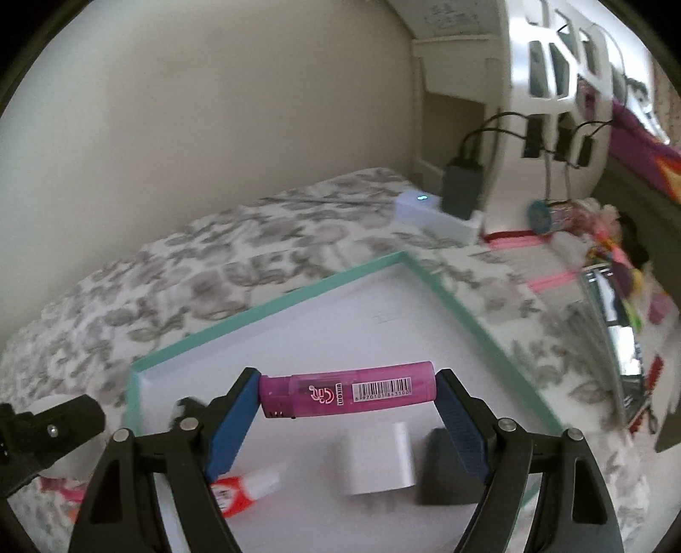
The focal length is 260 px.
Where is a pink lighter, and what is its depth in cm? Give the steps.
Pixel: (347, 394)
Opposite edges: (345, 370), (349, 413)
Span in the image = √((349 − 345)² + (413 − 370)²) = 43 px
Physical span ≈ 1.9 cm
Distance = focal length × physical span / span in the image = 260 × 1.9 / 43 = 11.5 cm
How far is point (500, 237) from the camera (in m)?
0.313
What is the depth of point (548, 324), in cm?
21.0
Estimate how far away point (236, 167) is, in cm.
39.7
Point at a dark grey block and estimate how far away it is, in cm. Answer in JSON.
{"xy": [447, 472], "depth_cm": 11.9}
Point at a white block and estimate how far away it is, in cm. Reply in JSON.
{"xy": [379, 464], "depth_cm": 12.9}
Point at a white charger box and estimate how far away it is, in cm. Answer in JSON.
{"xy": [434, 213], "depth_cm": 30.0}
